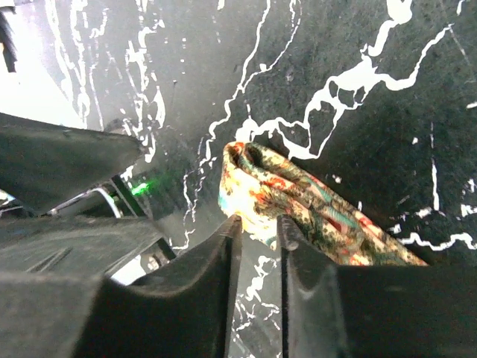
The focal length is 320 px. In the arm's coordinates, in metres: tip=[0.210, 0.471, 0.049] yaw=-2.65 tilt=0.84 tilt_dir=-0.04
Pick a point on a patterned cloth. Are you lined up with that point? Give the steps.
Patterned cloth: at (267, 189)
Going straight down, the gripper lands at: (263, 217)
Offset right in the image ≈ 0.001 m
Offset up in the image ≈ 0.014 m
Image right, in the arm's axes = (cos(yaw), sin(yaw)) = (cos(-2.65), sin(-2.65)) = (-0.882, -0.472)
Image up, in the arm's axes = (-sin(yaw), cos(yaw)) = (0.472, -0.882)
Move = offset right × image right + offset up × image up = 0.001 × (-0.882, -0.472) + 0.014 × (0.472, -0.882) = (0.006, -0.013) m
New position = tip + move = (0.210, 0.471) + (0.006, -0.013) = (0.216, 0.458) m
Length of the move = √(0.006² + (-0.013)²) = 0.014 m
Lined up (within 0.02 m)? 0.014 < 0.02, so yes
